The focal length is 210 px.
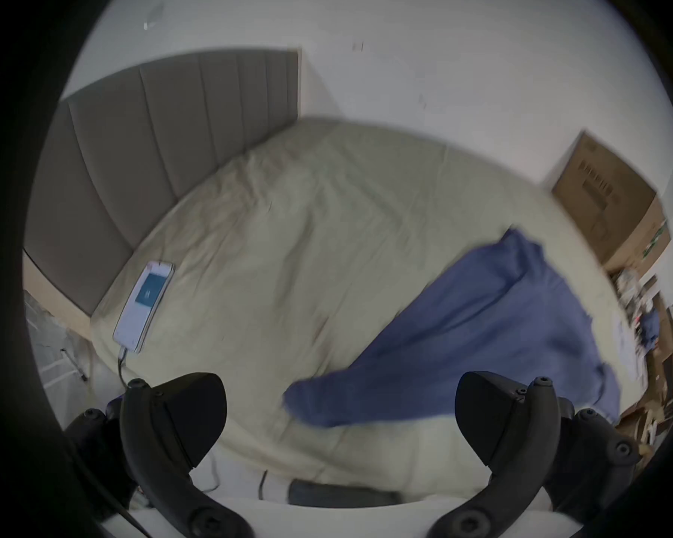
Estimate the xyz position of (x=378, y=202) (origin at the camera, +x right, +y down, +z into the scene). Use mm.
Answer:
(81, -130, 398)

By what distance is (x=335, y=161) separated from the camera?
0.50m

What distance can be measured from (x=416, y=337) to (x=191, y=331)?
0.28 m

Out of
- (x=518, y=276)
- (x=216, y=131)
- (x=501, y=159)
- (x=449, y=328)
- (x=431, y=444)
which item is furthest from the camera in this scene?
(x=501, y=159)

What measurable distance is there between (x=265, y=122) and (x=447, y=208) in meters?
0.67

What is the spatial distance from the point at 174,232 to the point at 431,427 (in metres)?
0.49

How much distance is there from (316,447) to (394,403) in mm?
92

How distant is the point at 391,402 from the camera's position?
0.19 meters

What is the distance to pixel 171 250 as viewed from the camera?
0.29m

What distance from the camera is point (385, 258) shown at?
312 millimetres

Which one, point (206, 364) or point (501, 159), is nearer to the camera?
point (206, 364)

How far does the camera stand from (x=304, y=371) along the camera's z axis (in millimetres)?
207

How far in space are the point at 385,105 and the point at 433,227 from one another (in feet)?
2.65

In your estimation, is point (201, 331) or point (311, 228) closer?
point (201, 331)

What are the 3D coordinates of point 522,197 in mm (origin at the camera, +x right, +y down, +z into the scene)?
(697, -272, 561)

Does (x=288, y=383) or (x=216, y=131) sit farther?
(x=216, y=131)

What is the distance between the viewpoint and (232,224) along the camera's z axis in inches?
13.28

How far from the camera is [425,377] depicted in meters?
0.20

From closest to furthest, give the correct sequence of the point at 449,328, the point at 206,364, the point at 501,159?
1. the point at 206,364
2. the point at 449,328
3. the point at 501,159

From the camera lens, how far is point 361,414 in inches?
7.08

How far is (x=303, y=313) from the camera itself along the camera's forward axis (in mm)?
250

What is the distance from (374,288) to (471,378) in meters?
0.21

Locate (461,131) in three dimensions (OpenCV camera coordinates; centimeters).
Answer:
(59.8, -66.9, 76.7)
